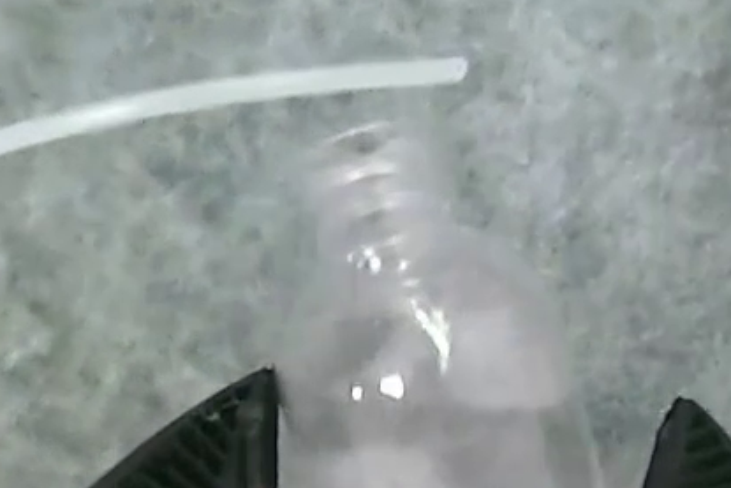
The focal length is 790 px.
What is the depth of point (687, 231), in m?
0.136
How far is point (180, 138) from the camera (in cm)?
12.1
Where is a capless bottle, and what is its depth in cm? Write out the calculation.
Pixel: (437, 379)
Endpoints: (299, 457), (571, 382)
Size in pixels = √((571 − 299)² + (457 − 382)²) = 282 px
True size ≈ 5.1 cm
Depth = focal length × true size ÷ size in pixels = 790 × 5.1 ÷ 282 = 14.3 cm
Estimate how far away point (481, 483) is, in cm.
14.7
